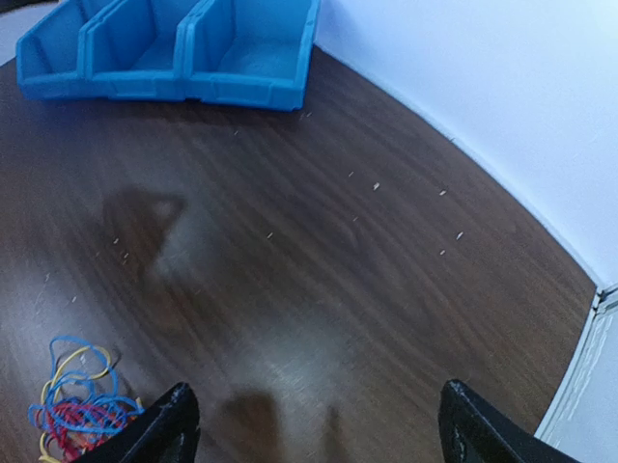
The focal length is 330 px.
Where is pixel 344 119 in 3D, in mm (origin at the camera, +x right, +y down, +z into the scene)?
(41, -148, 421)

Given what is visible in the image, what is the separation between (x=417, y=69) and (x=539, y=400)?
471 millimetres

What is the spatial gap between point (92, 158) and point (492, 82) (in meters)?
0.530

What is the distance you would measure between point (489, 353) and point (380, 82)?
16.91 inches

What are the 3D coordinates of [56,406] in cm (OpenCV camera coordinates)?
(-23.6, 16.3, 20.5)

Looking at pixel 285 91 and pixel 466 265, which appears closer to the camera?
pixel 466 265

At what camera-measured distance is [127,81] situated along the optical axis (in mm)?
351

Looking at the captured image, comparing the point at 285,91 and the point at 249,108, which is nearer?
the point at 285,91

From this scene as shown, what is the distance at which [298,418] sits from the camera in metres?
0.243

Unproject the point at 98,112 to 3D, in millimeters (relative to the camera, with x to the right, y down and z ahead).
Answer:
(-311, -169, 383)

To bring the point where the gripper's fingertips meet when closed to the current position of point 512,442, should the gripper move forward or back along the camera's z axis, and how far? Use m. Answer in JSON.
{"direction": "back", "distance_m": 0.039}

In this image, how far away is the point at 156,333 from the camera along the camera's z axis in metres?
0.261

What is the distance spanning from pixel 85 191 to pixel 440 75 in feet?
1.628

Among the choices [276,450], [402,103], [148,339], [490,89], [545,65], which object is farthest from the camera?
[402,103]

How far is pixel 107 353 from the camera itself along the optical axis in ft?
0.797

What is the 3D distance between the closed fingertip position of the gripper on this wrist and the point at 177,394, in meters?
0.043

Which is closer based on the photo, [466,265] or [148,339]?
[148,339]

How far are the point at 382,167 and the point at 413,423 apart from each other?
0.285 metres

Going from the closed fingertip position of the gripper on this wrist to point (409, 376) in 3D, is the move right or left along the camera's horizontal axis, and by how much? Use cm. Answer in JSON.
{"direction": "right", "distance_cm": 8.6}

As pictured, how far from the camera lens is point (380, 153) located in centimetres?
39.7

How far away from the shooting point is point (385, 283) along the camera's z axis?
0.313m

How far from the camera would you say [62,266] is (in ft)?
0.898

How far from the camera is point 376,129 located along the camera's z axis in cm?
41.9

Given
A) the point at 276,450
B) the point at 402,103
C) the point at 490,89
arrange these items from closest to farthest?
the point at 276,450 < the point at 490,89 < the point at 402,103

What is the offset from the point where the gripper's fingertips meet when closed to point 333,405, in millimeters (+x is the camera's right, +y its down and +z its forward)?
(15, 95, 159)

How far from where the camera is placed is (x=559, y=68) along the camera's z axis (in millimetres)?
278

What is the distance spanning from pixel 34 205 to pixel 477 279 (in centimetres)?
53.1
